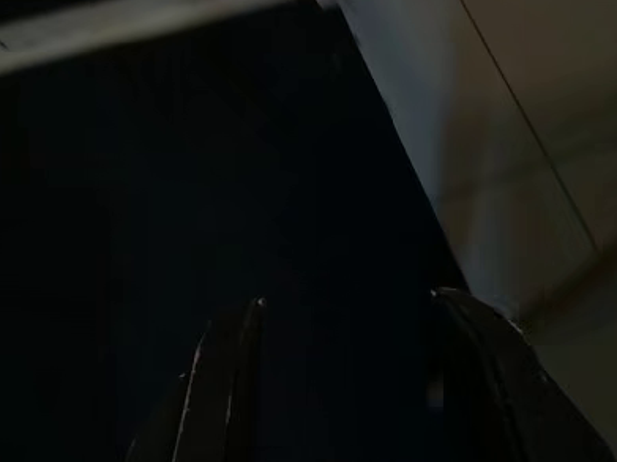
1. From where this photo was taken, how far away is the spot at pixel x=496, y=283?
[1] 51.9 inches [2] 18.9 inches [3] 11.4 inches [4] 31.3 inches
[4] 31.3 inches
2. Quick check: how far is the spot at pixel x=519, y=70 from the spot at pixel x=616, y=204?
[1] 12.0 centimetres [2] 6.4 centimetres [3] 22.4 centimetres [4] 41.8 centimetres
[3] 22.4 centimetres
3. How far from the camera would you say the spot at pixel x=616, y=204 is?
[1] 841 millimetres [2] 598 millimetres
[1] 841 millimetres
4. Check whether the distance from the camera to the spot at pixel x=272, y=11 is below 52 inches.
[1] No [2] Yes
[2] Yes
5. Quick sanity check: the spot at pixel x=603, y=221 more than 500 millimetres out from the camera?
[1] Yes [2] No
[1] Yes
